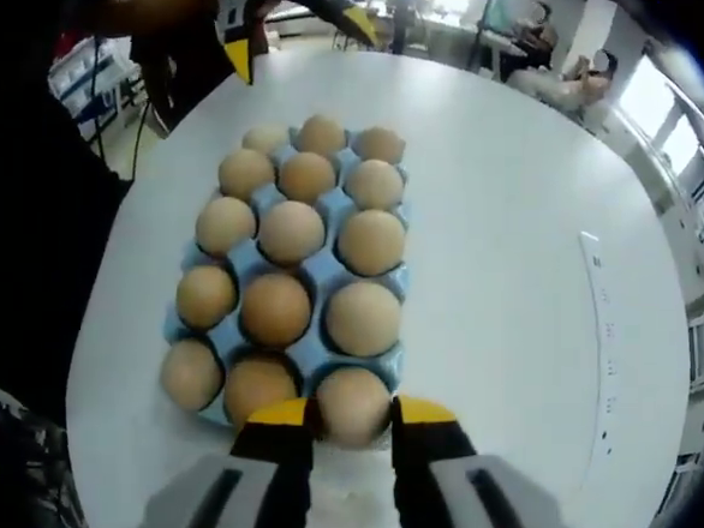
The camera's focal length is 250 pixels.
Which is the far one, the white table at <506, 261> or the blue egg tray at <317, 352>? white table
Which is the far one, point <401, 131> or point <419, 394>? point <401, 131>
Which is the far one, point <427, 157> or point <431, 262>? point <427, 157>
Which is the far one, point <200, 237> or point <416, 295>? point <416, 295>
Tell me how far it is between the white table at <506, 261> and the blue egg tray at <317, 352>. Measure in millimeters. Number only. 168
